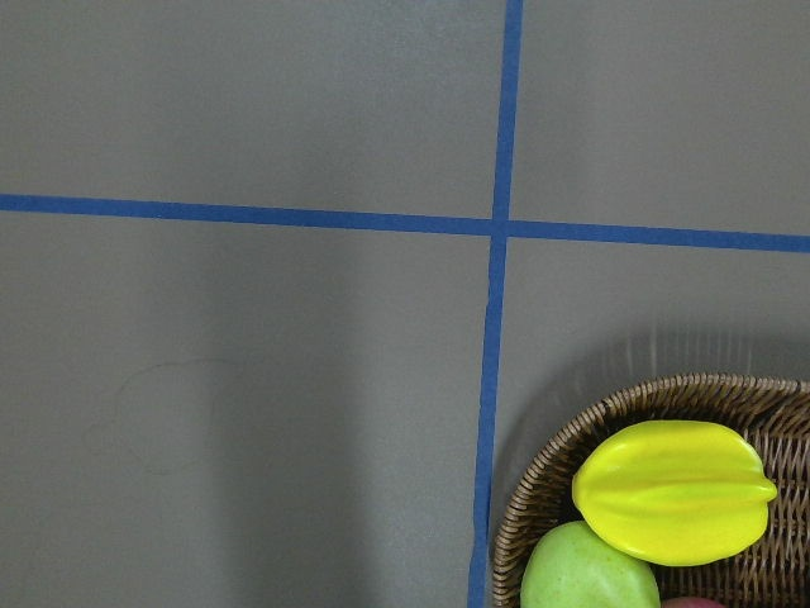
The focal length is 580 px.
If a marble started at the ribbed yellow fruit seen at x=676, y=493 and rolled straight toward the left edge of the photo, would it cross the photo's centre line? yes
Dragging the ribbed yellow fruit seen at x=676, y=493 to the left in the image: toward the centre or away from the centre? toward the centre
